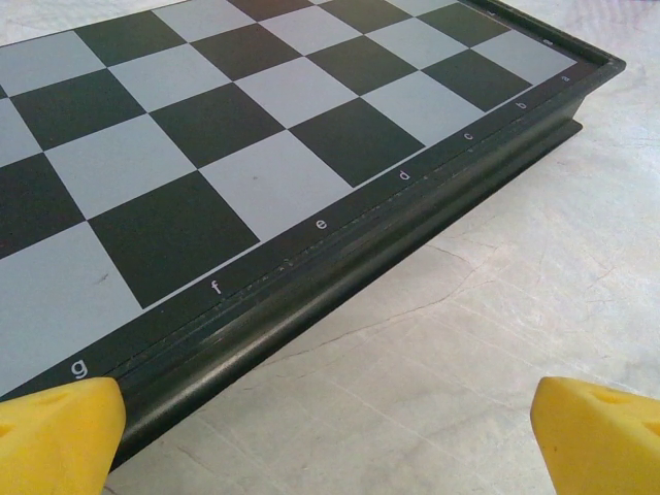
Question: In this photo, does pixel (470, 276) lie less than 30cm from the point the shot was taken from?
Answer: yep

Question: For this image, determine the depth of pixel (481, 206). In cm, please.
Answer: Maybe 20.1cm.

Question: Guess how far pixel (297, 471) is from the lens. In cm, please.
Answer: It's about 12.7cm away.

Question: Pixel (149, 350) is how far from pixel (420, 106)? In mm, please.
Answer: Around 144mm.

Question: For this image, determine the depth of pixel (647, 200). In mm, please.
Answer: I'd say 213mm.

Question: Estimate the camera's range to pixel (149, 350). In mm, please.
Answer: It's 106mm away.

